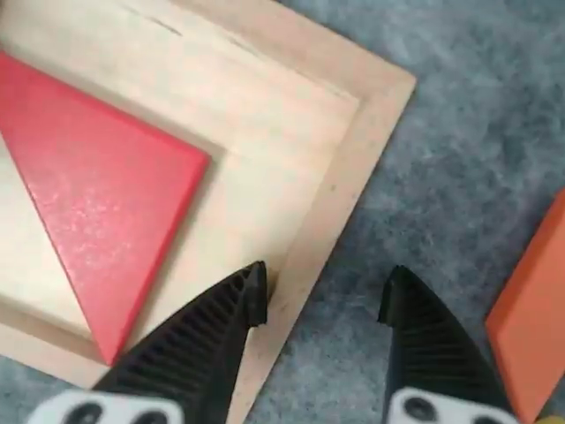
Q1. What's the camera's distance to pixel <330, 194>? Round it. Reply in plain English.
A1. The depth is 11 centimeters.

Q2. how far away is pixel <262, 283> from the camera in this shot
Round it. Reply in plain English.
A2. I'd estimate 11 centimeters.

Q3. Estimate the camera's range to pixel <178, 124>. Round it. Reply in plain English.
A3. I'd estimate 11 centimeters.

